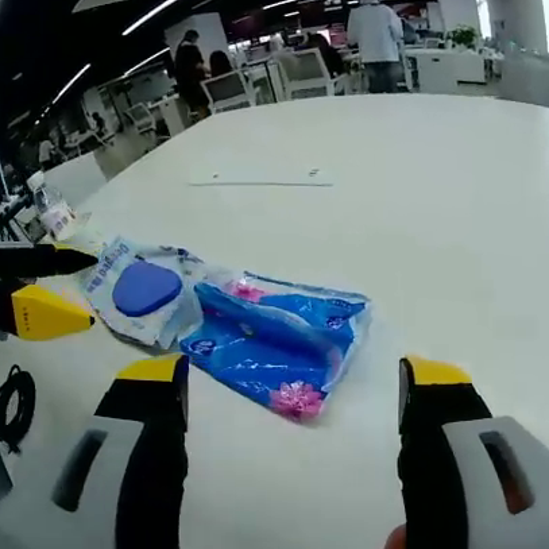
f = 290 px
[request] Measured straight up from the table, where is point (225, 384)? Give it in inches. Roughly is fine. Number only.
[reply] 0
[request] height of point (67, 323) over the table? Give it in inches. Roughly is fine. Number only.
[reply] 5
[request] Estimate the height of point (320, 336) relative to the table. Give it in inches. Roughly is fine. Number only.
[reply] 1
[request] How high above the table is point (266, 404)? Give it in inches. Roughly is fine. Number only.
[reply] 0
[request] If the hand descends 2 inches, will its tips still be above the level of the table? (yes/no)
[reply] Yes.
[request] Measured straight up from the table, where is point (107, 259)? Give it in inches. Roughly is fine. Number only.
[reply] 1
